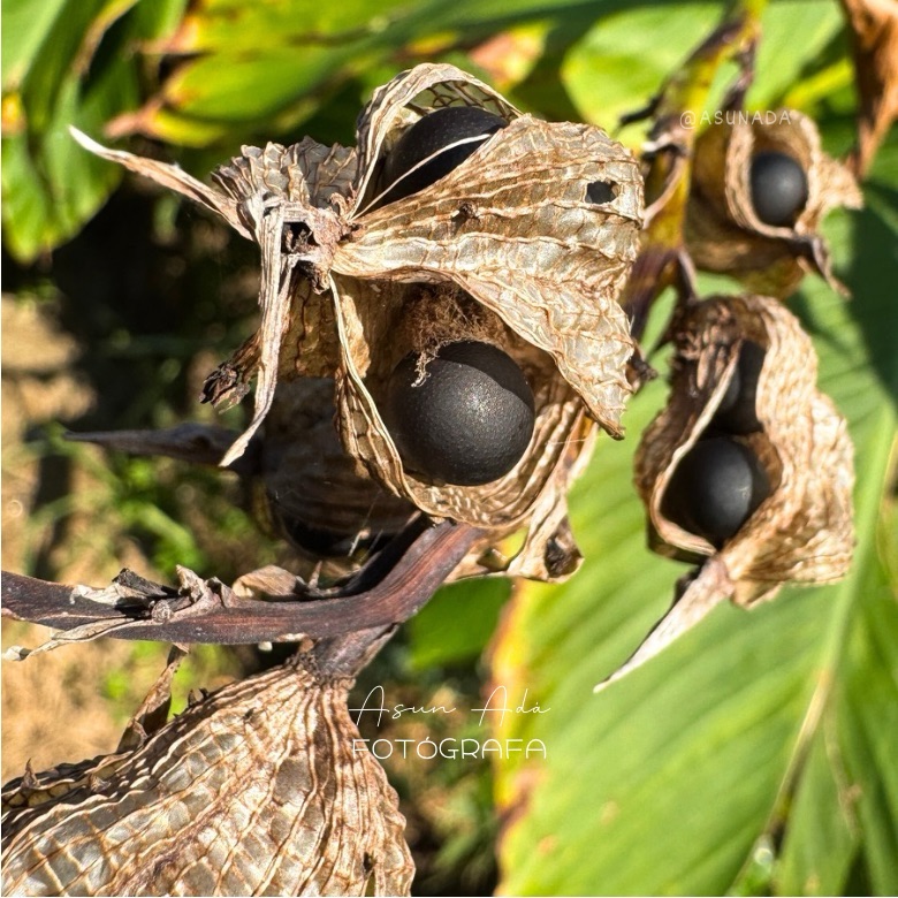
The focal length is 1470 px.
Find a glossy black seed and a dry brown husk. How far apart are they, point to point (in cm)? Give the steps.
Glossy black seed: pixel (461, 413), depth ≈ 6.4 cm
Dry brown husk: pixel (440, 281), depth ≈ 6.2 cm
Offset across the image ≈ 0.6 cm
Depth offset = 6.4 − 6.2 = 0.2 cm
Straight-line distance = √(offset across the image² + depth offset²) = √(0.6² + 0.2²) = 0.6 cm
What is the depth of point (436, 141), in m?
0.063
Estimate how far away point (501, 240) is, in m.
0.063
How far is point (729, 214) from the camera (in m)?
0.089
